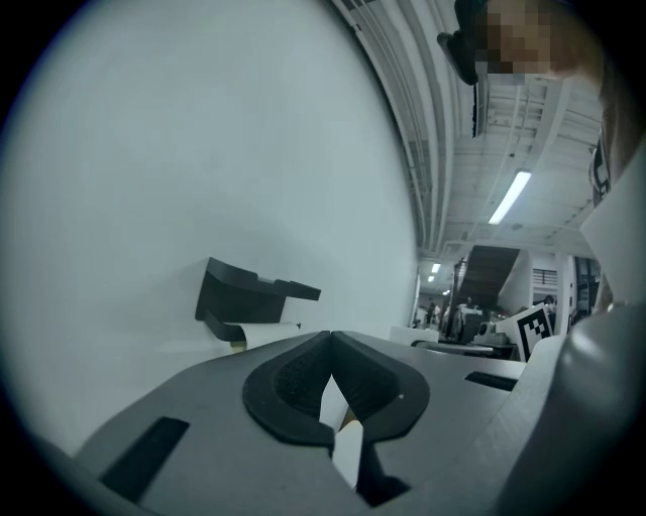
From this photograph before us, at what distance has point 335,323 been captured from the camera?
49.9cm

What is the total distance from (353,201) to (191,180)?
1.588 ft

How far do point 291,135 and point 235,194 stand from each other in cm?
19.1

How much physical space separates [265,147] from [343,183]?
11.29 inches

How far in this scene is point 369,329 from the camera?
2.780 ft

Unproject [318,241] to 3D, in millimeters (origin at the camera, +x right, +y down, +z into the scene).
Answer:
(-17, -42, 387)

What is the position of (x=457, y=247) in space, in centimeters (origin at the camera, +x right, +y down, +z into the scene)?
(324.1, -24.8, 303.2)

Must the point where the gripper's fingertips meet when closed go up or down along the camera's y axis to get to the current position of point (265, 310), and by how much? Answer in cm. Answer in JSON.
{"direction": "down", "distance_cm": 4.9}

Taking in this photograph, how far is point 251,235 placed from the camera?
0.790 ft

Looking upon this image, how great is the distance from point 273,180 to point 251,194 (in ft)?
0.18

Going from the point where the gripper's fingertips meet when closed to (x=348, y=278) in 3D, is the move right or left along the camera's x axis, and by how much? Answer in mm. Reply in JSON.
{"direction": "right", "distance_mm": 78}

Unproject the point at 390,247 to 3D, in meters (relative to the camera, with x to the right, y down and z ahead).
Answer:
(0.473, -0.074, 1.056)

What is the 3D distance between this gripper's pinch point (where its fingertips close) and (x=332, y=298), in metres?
0.36

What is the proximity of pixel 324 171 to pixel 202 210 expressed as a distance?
31.6cm

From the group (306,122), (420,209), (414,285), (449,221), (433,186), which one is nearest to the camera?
(306,122)

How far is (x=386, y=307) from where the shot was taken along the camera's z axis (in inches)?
45.63

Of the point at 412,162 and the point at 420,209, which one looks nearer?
the point at 412,162

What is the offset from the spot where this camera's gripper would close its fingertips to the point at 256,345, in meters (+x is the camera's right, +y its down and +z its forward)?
(-0.088, 0.049, 0.045)

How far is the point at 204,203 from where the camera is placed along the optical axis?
0.567 ft

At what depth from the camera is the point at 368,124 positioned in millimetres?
623

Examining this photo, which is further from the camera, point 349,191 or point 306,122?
point 349,191

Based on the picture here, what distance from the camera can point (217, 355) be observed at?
0.19m

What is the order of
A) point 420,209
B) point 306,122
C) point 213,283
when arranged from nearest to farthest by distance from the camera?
point 213,283 < point 306,122 < point 420,209

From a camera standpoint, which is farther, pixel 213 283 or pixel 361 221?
pixel 361 221

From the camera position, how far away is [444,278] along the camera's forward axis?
5.04 metres

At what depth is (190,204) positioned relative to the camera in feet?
0.52

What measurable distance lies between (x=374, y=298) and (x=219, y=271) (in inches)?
33.45
